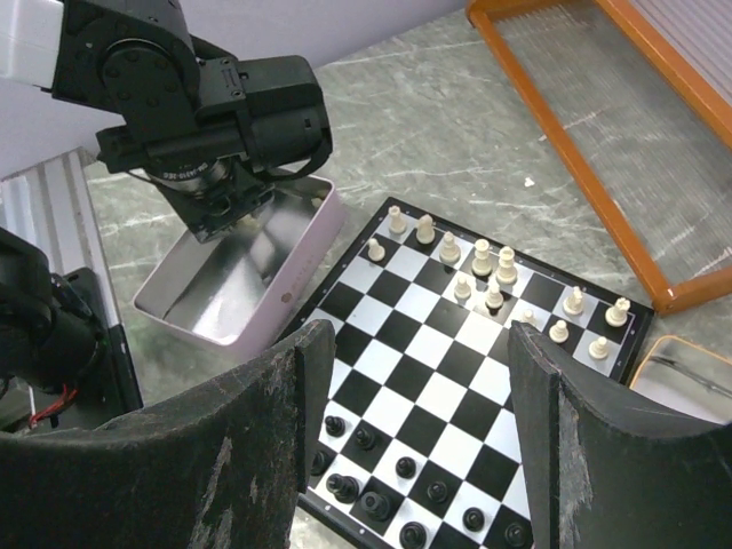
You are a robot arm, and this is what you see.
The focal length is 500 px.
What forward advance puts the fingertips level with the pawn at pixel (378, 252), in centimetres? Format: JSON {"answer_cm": 24.0}
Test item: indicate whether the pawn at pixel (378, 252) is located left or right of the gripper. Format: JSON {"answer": "left"}
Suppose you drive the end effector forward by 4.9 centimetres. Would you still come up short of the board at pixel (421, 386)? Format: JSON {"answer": true}
